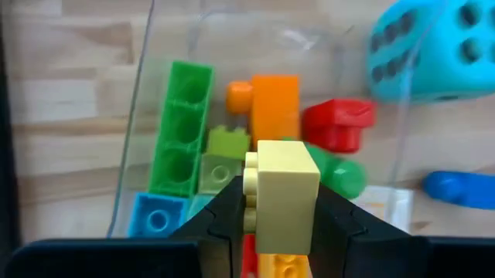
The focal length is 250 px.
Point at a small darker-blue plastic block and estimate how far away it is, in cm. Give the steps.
Pixel: (465, 189)
Edges: (457, 204), (461, 172)
Size in the image = sqrt((461 - 457)^2 + (204 - 172)^2) = 32 px
True size: about 3.0 cm
Depth = focal length * true size / size in the image = 250 * 3.0 / 32 = 23.4 cm
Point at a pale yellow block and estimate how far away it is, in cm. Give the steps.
Pixel: (288, 170)
Edges: (257, 196), (317, 198)
Size in the image = sqrt((317 - 257)^2 + (198 - 196)^2) = 60 px
True size: about 2.0 cm
Depth = focal length * true size / size in the image = 250 * 2.0 / 60 = 8.3 cm
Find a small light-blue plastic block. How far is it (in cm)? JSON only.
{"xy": [199, 199], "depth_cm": 18.3}
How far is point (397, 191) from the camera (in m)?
0.231
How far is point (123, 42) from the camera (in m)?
0.220
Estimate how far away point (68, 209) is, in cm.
21.4
